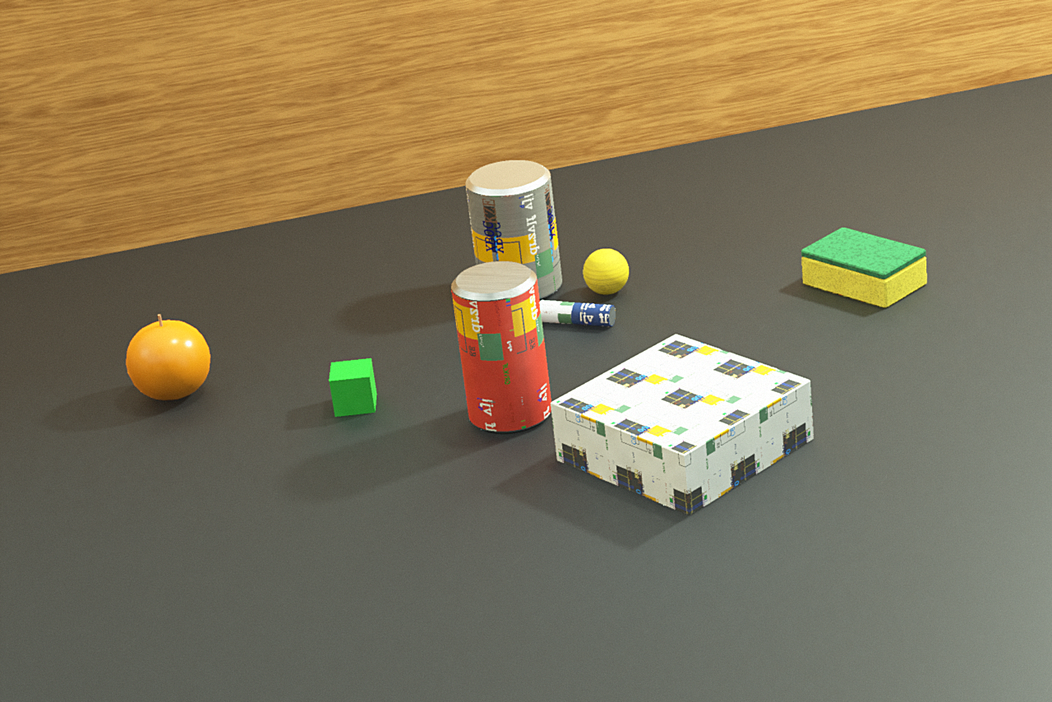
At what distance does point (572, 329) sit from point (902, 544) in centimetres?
44.8

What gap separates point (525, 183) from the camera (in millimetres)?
1901

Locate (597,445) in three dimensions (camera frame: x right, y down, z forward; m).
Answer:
(0.053, 0.070, 1.642)

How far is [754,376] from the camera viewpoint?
65.55 inches

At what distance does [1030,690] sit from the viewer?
1.365m

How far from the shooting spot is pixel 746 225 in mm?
2044

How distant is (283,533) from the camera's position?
5.365 feet

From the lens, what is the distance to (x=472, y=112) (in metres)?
2.205

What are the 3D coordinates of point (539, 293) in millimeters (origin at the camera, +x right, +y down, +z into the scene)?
(12, -51, 1938)

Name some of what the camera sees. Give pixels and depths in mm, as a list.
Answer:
- box (683,422): 1613 mm
- can (501,347): 1696 mm

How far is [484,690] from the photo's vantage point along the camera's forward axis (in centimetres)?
142.8

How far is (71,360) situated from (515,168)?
1.388 feet

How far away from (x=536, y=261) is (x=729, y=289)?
169 millimetres

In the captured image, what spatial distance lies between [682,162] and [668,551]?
2.379 feet

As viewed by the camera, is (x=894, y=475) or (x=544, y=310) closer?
(x=894, y=475)

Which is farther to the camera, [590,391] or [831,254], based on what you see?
[831,254]

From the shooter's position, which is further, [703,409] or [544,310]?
[544,310]

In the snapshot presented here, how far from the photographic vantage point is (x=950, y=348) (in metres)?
1.783
